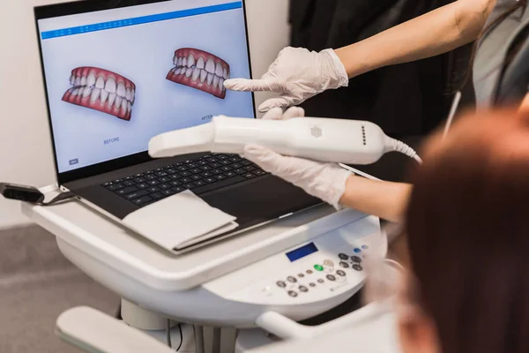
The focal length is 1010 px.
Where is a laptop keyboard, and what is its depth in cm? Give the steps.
Position in the image: (185, 178)
Endpoints: (102, 185), (266, 173)
Size in the image = √((266 - 102)² + (185 - 173)²) = 164 px
Real size ≈ 22.9 cm
Depth = focal length × real size / size in the image = 1010 × 22.9 / 164 = 141.0 cm
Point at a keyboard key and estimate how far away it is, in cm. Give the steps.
Position in the image: (219, 184)
Endpoints: (193, 191), (243, 177)
Size in the image = √((243 - 193)² + (191 - 177)²) = 52 px
Real size ≈ 7.2 cm
Depth = focal length × real size / size in the image = 1010 × 7.2 / 52 = 139.8 cm
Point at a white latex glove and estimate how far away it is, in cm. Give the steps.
Position in the image: (295, 77)
Endpoints: (227, 88), (344, 66)
Size in the image = √((344 - 227)² + (88 - 66)²) = 119 px
Real size ≈ 17.1 cm
Depth = focal length × real size / size in the image = 1010 × 17.1 / 119 = 145.1 cm
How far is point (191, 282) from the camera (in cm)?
121.2
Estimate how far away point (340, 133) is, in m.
1.287
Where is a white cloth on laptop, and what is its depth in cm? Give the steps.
Position in the image: (180, 221)
Endpoints: (122, 221), (235, 219)
Size in the image = √((235 - 122)² + (221 - 219)²) = 113 px
Real size ≈ 14.3 cm
Depth = focal length × real size / size in the image = 1010 × 14.3 / 113 = 127.8 cm
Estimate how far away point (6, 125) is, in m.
1.646
